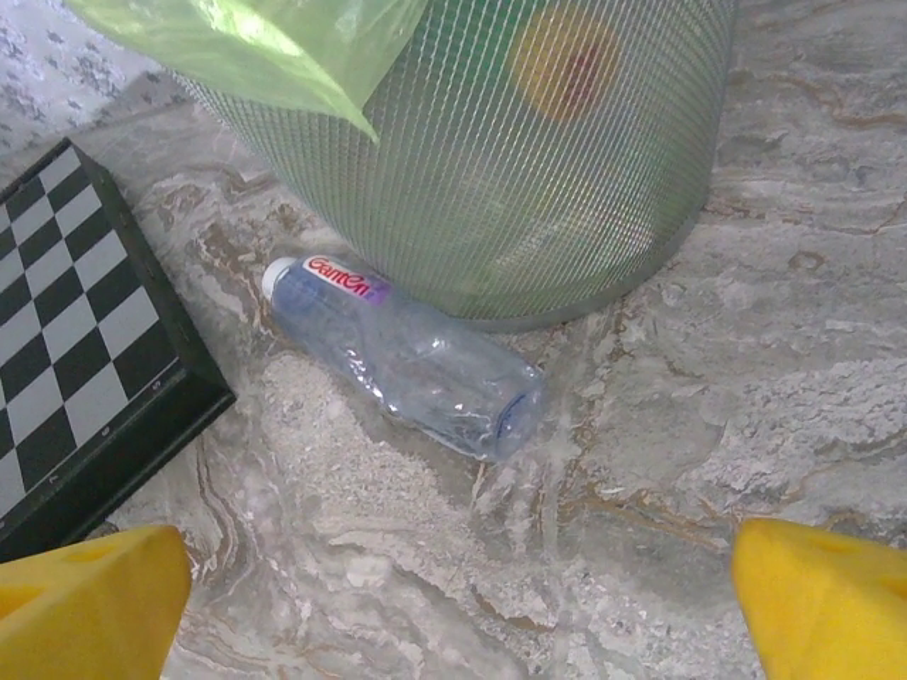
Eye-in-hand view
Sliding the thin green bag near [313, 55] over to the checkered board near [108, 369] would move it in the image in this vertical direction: down.
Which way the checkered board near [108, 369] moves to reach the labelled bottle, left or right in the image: right.
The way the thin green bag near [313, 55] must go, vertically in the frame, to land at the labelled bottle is down.
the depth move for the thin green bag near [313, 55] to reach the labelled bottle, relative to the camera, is farther
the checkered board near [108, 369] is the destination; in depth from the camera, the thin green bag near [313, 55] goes farther
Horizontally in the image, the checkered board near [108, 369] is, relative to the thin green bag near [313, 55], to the left.
